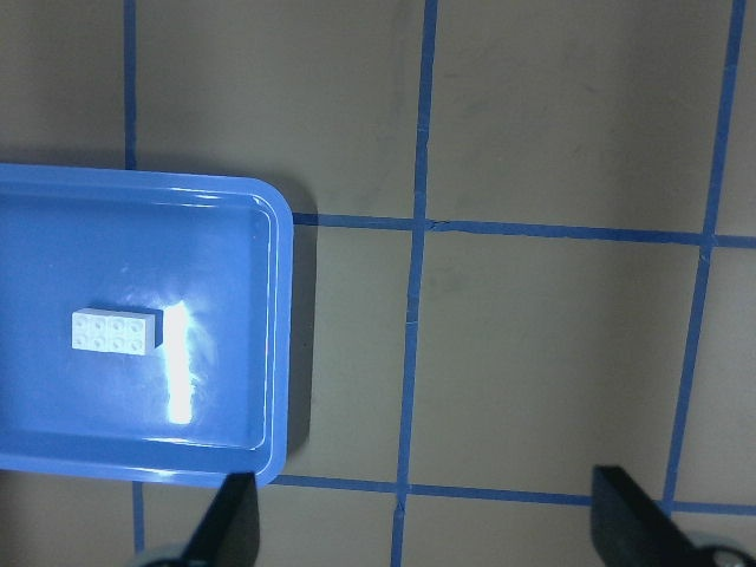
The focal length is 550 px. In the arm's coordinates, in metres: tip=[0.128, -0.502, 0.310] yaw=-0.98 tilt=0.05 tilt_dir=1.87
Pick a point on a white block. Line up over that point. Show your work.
White block: at (98, 330)
Going straight down, the gripper lands at: (412, 314)
Error right in the picture: about -0.267 m
Error up in the picture: about -0.005 m
Picture right, in the arm's axes = (cos(yaw), sin(yaw)) = (cos(-0.98), sin(-0.98)) = (0.557, -0.830)
Picture up, in the arm's axes = (-sin(yaw), cos(yaw)) = (0.830, 0.557)
Move = error right * picture right + error up * picture up = -0.267 * (0.557, -0.830) + (-0.005) * (0.830, 0.557) = (-0.153, 0.219) m
Goal = tip + move = (0.128, -0.502) + (-0.153, 0.219) = (-0.025, -0.283) m
Length of the move = sqrt((-0.153)^2 + 0.219^2) = 0.267 m
Lined up before moving (within 0.02 m)? 0.267 >= 0.02, so no
